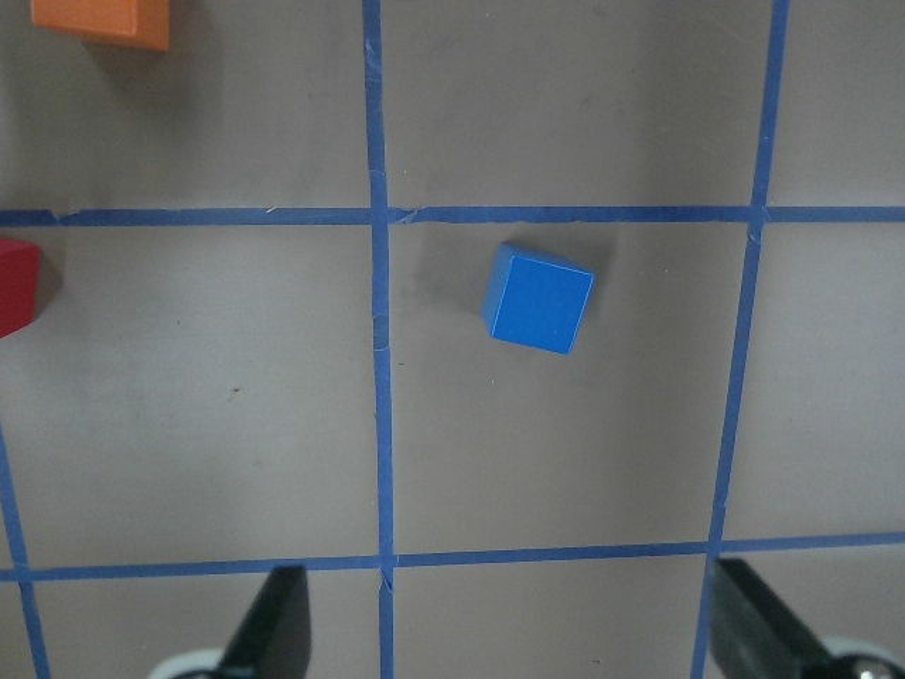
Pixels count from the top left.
> Which is nearer the right edge of the frame, the red block at (20,258) or the blue block at (539,293)?
a) the blue block
b) the red block
a) the blue block
> If a detector's box for the red block at (20,258) landed squarely on the blue block at (539,293), is the box displaced to the left or right of where it belongs?
a) right
b) left
a) right
